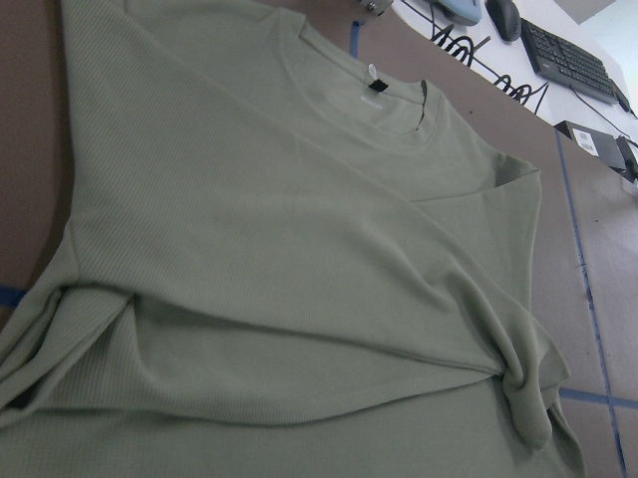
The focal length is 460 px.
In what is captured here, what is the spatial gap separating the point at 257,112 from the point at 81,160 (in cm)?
13.9

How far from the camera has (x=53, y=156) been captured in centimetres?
25.8

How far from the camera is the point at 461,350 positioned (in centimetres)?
40.5

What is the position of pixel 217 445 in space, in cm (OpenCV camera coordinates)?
(-5.7, 11.5, 26.0)

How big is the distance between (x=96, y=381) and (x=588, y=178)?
0.75 meters

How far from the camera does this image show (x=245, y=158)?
1.105 feet

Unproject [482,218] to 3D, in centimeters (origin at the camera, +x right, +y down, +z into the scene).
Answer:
(17.7, -2.5, 50.2)

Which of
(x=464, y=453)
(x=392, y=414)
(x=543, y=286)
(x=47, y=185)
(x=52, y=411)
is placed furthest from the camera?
(x=543, y=286)

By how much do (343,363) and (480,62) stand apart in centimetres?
72.4

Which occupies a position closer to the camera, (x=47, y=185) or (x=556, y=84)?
(x=47, y=185)

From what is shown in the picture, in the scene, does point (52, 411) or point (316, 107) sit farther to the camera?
point (316, 107)

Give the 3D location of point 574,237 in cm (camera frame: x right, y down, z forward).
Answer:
(34.9, -0.6, 63.3)

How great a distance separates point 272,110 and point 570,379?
432mm

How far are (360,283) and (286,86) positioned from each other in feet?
0.57

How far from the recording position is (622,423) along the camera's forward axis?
550 millimetres

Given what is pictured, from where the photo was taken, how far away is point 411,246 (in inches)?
16.43

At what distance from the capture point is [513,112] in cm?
64.0

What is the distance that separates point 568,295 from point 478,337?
22.0 centimetres

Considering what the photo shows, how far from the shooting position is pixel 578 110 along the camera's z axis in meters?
1.11

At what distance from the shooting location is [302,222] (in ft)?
1.15

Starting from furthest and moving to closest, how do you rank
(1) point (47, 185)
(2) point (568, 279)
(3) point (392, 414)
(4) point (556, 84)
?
1. (4) point (556, 84)
2. (2) point (568, 279)
3. (3) point (392, 414)
4. (1) point (47, 185)

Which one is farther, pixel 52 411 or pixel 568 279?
pixel 568 279

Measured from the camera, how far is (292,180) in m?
0.36
